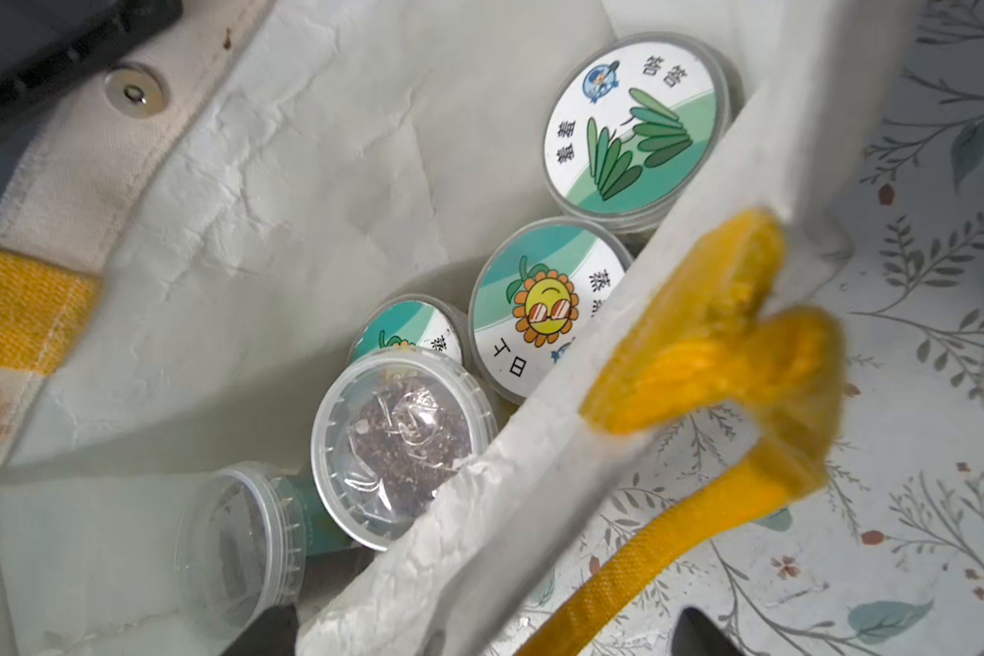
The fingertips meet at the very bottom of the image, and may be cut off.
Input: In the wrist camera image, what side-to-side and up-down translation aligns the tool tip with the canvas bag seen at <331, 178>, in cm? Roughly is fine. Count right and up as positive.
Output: (-7, 5)
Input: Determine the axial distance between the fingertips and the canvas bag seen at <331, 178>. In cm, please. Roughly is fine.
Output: 16
